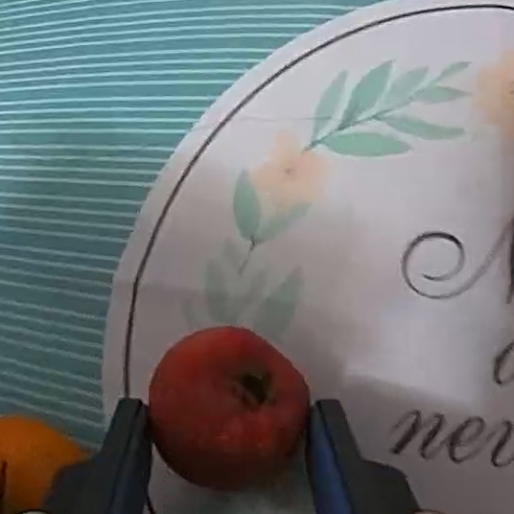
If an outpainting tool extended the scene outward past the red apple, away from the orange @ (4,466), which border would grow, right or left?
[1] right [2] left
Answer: 1
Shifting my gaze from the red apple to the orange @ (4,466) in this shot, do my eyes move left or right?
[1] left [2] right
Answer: 1
